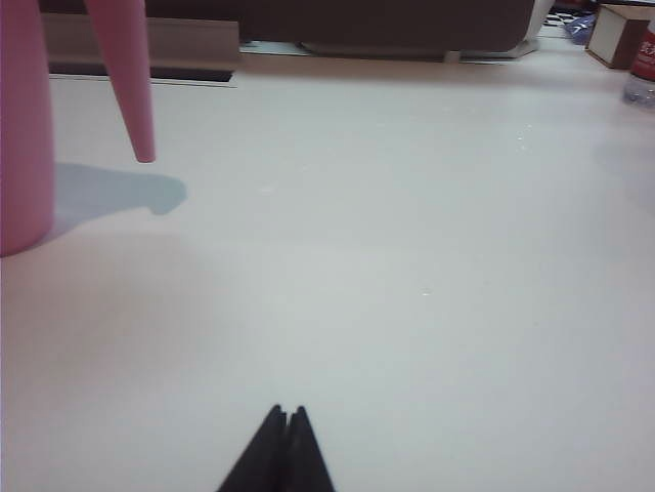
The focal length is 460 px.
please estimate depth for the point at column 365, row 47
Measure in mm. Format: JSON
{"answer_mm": 719}
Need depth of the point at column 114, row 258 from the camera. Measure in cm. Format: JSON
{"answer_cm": 32.2}
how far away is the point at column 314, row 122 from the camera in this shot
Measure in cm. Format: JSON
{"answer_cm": 52.6}
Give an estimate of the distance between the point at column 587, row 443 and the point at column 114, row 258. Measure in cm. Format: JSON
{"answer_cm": 30.3}
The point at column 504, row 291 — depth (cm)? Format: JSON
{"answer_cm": 31.1}
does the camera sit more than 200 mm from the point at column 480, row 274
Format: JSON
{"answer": true}
